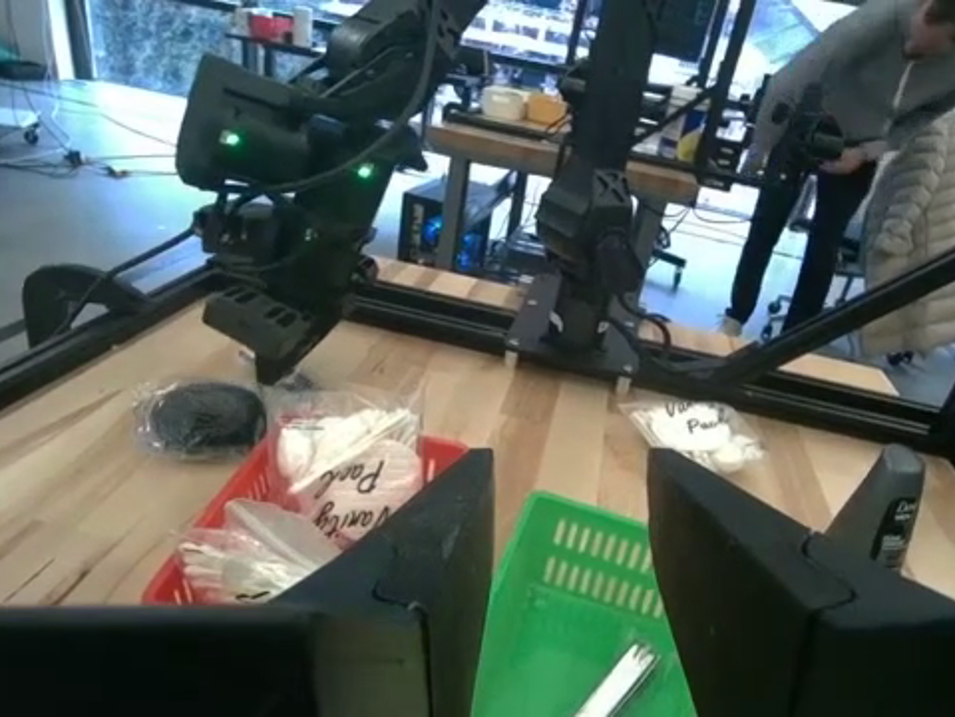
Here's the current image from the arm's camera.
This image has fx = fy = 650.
Prompt: Is the gripper currently to the right of the red basket at <166, 590>, so that it must move left?
A. No
B. Yes
Response: B. Yes

Prompt: Report the distance the green basket at <577, 606> lies ahead of the fingertips along the gripper's heading.
A. 13.6 cm
B. 19.6 cm
Response: B. 19.6 cm

Prompt: distance camera the red basket at <166, 590>
A. 57.0 cm
B. 11.9 cm
C. 26.1 cm
Response: C. 26.1 cm

Prompt: Robot, how far up or down in your own frame do you need to shift to line up with the red basket at <166, 590>?
A. down: 12.0 cm
B. up: 12.0 cm
Response: A. down: 12.0 cm

